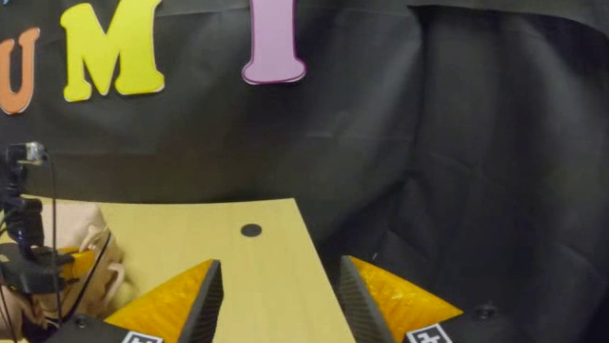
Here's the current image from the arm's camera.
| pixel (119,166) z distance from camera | 80.5 centimetres. |
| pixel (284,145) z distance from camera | 86.8 centimetres. |
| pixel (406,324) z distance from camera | 9.7 centimetres. |
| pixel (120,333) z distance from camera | 7.3 centimetres. |
